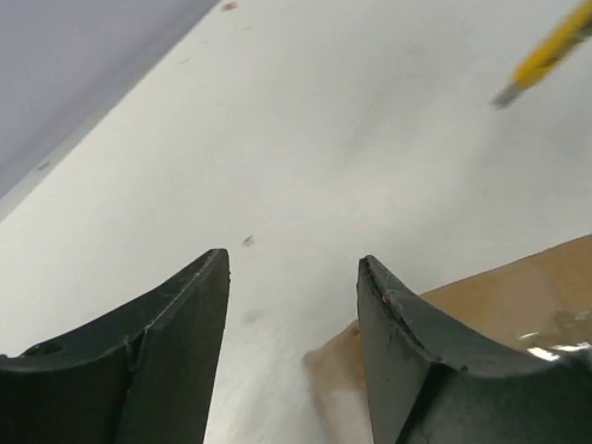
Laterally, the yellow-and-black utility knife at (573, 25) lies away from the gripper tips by 13.2 cm right.
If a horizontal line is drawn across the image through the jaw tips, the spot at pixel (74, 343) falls below it.
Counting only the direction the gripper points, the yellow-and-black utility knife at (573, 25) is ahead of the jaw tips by 13.3 cm.
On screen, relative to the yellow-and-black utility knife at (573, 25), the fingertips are lower.
